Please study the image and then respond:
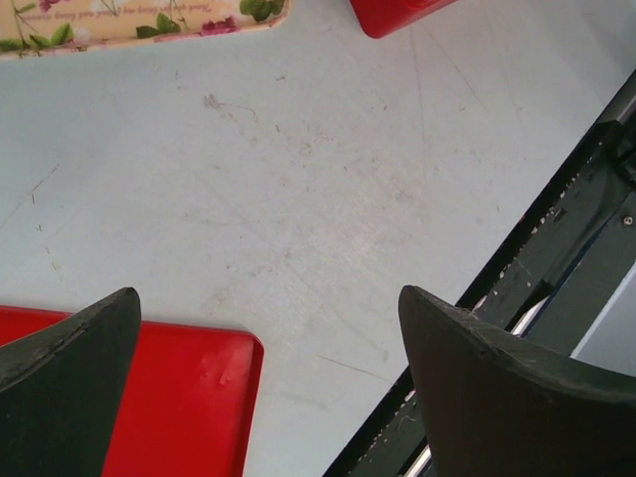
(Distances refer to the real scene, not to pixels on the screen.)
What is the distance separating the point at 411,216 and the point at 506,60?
0.550 ft

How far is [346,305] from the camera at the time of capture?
36.3 cm

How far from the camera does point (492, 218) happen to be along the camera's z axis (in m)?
0.413

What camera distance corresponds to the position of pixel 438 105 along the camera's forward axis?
0.385 m

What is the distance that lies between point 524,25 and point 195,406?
1.416ft

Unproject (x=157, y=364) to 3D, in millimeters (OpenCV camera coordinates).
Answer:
(-116, 91, 306)

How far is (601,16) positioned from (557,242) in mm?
220

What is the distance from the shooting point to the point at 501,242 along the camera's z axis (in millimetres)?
418

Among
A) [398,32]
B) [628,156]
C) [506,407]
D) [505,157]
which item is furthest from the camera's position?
[628,156]

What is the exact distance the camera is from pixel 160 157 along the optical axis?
30.1 centimetres

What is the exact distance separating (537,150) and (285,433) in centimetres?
33.9

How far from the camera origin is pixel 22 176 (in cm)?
26.8

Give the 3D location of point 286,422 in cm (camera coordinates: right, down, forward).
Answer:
(-2.6, 14.7, 34.9)

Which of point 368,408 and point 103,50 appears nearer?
point 103,50

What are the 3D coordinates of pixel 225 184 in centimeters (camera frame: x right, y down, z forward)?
(-6.8, -3.9, 32.0)

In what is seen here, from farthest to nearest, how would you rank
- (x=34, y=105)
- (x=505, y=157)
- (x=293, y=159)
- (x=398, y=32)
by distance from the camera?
(x=505, y=157), (x=398, y=32), (x=293, y=159), (x=34, y=105)

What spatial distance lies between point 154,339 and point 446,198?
0.266 m

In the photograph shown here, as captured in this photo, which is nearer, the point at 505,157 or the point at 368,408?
the point at 368,408

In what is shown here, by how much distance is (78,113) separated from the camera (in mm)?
279

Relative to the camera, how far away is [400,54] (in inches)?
14.49

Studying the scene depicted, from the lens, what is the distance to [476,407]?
0.097 m

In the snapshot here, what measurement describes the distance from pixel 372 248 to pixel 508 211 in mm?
142

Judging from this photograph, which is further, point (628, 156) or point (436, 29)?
point (628, 156)
